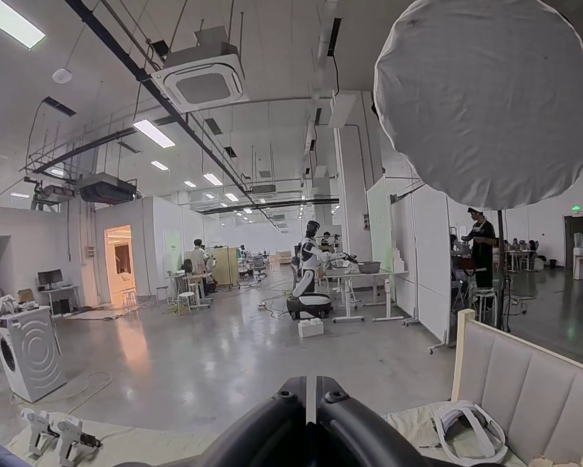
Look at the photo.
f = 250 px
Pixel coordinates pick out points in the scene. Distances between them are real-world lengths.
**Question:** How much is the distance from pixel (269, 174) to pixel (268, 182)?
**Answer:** about 0.25 metres

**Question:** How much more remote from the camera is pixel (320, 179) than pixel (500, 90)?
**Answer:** about 7.14 metres

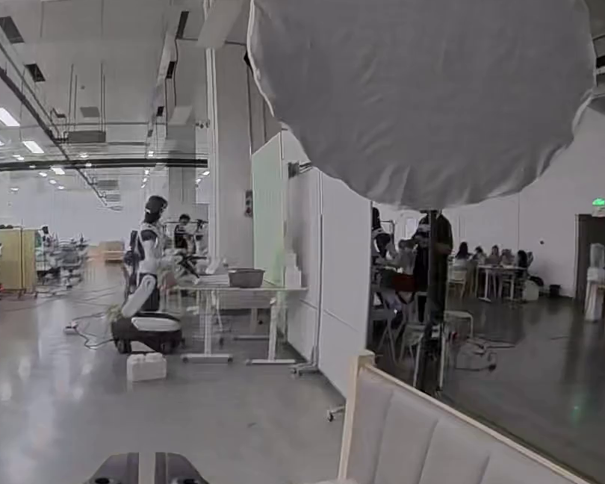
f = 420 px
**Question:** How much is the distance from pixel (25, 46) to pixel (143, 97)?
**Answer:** about 2.55 metres

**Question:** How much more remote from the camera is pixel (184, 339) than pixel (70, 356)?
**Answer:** about 0.67 metres

